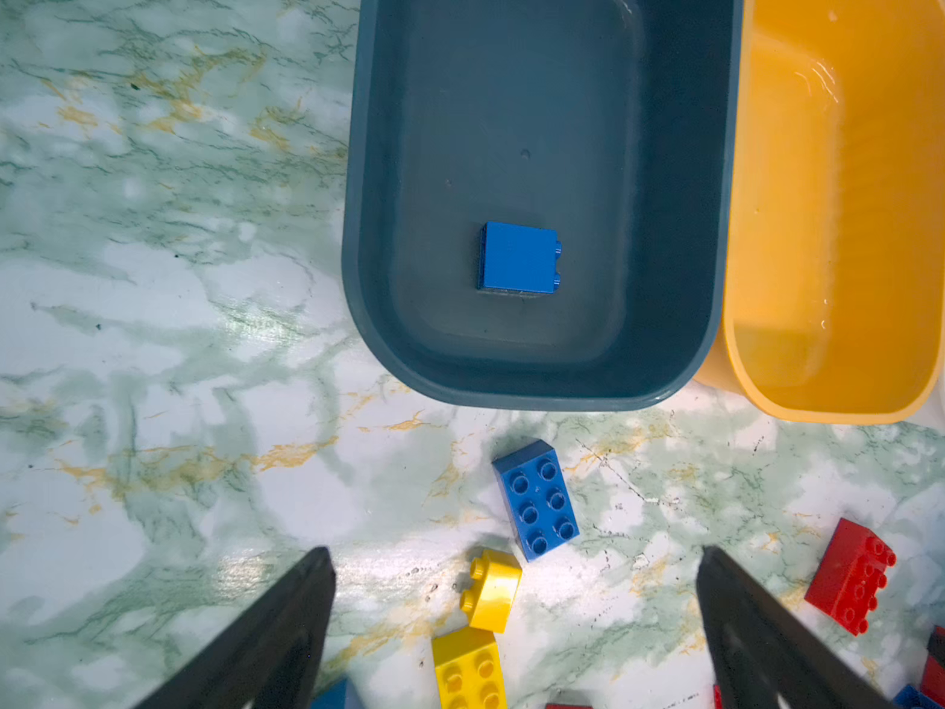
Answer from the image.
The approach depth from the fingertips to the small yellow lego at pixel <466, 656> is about 53 mm.
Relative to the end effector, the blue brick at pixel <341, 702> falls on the left.
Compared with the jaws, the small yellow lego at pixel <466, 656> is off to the left.
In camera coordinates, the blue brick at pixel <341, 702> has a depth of 188 mm.
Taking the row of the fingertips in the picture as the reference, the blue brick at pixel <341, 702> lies below it.
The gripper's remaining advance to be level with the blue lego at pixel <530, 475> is 99 mm.
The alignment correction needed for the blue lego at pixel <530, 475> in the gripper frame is 13 mm right and 69 mm down.
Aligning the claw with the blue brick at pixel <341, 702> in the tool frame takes 78 mm left and 138 mm down.
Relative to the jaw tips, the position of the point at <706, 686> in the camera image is lower.
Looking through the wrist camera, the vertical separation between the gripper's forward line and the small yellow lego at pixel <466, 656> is 138 mm down.
